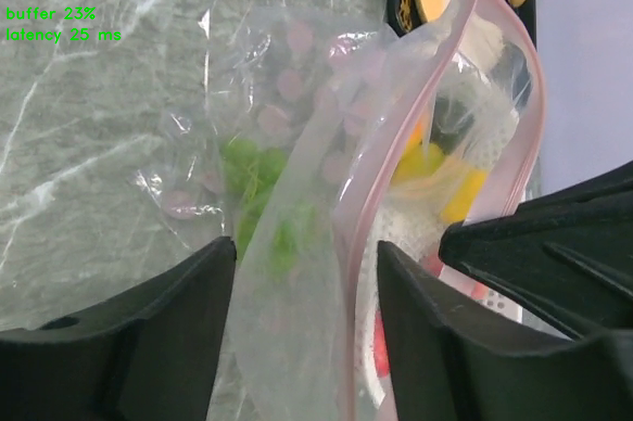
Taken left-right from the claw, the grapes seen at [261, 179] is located five centimetres left.
